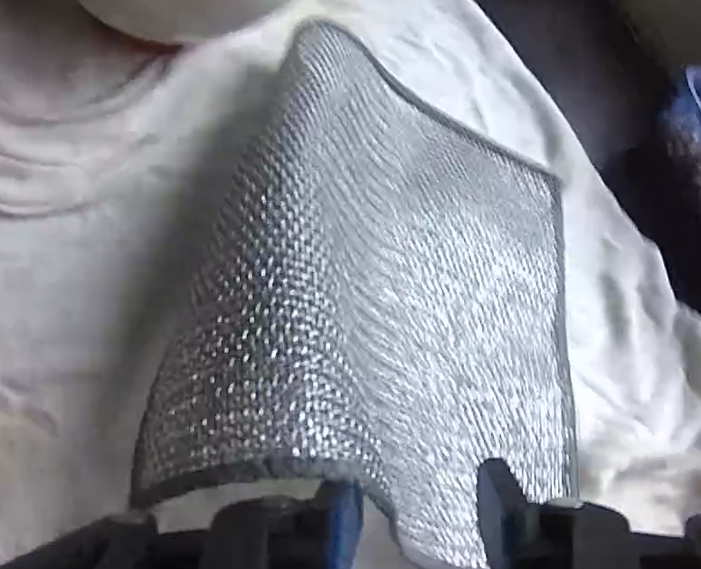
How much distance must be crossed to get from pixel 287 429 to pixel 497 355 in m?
0.130

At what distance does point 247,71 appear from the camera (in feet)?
0.829

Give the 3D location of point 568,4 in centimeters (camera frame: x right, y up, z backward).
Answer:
(14.1, 18.9, -40.7)

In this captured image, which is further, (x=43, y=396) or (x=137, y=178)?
(x=137, y=178)

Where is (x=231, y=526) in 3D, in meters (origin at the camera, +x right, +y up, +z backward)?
(-0.016, -0.032, -0.085)

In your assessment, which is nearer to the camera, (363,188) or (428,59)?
(363,188)

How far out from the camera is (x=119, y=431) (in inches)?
7.00

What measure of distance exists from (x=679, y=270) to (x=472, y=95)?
0.139 meters

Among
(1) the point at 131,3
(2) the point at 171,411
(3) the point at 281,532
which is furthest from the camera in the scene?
(1) the point at 131,3

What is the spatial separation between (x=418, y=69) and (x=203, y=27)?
0.117m

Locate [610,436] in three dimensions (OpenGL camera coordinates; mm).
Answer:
(100, -59, -243)

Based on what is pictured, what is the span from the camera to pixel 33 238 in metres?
0.190

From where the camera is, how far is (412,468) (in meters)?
0.199

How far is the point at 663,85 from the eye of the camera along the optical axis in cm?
41.4

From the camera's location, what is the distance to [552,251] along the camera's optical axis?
0.283 metres

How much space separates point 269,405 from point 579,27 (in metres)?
0.363

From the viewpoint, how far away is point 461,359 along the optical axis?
0.234 m

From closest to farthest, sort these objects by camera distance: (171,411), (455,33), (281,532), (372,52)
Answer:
(281,532) < (171,411) < (372,52) < (455,33)

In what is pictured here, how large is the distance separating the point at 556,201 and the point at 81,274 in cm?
20.8

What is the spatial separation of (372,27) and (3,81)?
168mm

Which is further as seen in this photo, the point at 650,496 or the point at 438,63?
the point at 438,63

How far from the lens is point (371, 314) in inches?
8.67

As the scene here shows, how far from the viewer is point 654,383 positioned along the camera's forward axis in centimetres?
26.5
